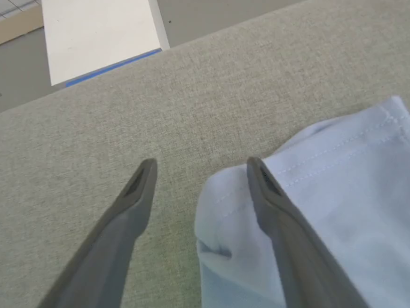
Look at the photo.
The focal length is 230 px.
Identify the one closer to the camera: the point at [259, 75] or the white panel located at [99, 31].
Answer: the point at [259, 75]
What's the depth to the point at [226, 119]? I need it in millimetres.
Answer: 137 mm
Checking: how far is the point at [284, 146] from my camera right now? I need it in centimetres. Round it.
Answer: 13 cm
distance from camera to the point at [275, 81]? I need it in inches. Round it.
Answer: 6 in
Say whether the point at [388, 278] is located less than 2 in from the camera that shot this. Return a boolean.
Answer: false
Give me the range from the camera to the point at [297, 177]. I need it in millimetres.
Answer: 118 mm
